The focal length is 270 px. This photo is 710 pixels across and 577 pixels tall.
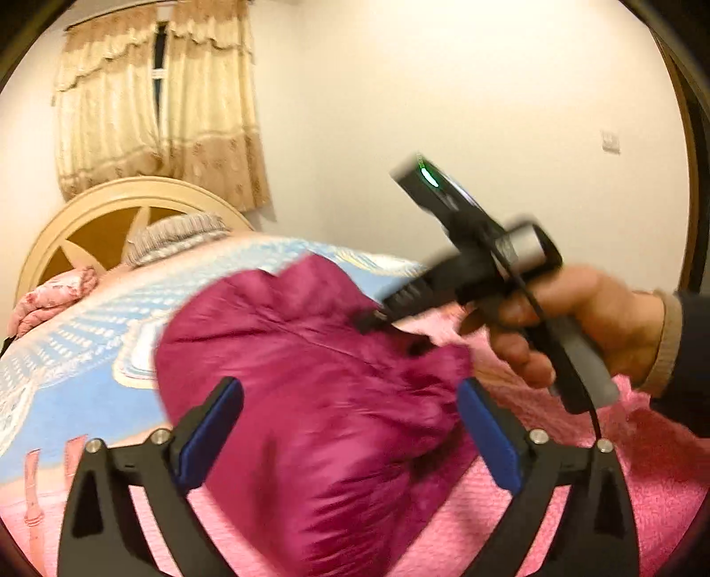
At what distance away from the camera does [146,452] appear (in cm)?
5.7

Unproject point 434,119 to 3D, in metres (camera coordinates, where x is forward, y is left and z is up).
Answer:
(1.075, -0.437, 0.898)

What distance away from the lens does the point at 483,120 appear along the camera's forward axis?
0.904 metres

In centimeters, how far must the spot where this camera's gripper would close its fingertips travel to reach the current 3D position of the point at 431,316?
32.4

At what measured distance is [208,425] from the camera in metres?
0.083

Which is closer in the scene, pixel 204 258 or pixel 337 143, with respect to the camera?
pixel 204 258

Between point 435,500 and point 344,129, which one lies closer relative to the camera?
point 435,500

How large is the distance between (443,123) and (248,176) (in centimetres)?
128.7

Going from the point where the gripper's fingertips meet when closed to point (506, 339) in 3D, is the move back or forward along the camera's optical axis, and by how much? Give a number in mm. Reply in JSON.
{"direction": "forward", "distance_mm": 38}

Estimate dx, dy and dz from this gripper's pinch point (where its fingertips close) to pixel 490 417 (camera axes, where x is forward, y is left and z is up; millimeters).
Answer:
(-47, -53, -9)

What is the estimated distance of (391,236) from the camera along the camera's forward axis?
167.8 cm

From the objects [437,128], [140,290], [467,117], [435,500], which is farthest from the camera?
[437,128]

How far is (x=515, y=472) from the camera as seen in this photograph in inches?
2.30

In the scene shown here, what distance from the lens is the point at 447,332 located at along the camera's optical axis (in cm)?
38.0

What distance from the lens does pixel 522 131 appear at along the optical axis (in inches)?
31.56

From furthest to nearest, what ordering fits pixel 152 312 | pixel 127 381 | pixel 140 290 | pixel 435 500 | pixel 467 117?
pixel 467 117
pixel 140 290
pixel 152 312
pixel 127 381
pixel 435 500

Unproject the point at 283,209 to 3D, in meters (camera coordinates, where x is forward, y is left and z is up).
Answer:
(1.944, 0.483, 0.690)

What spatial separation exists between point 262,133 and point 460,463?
210.6 cm

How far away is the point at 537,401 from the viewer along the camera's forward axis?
231 mm

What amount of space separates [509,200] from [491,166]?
180mm

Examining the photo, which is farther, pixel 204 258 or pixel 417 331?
pixel 204 258

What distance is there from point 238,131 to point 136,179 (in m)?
0.751

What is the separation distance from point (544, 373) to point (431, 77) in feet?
4.682

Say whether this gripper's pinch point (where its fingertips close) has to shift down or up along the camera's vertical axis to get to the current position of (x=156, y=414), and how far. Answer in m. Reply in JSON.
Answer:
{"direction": "down", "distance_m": 0.117}

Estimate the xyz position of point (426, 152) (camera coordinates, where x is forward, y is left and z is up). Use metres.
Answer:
(1.209, -0.414, 0.768)

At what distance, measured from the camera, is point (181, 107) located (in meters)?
1.157

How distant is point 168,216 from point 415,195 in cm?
168.7
